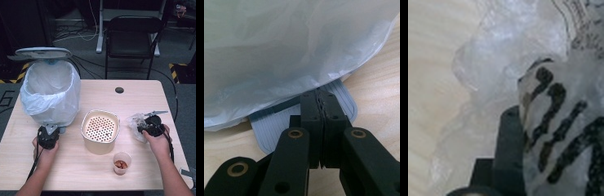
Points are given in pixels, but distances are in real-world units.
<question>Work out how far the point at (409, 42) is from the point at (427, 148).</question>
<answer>It comes to 49 millimetres.</answer>
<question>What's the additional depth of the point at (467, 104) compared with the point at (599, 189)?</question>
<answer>by 89 millimetres</answer>
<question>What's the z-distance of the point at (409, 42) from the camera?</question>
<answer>179 millimetres, roughly.</answer>
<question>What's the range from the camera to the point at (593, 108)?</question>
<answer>Approximately 75 millimetres.</answer>
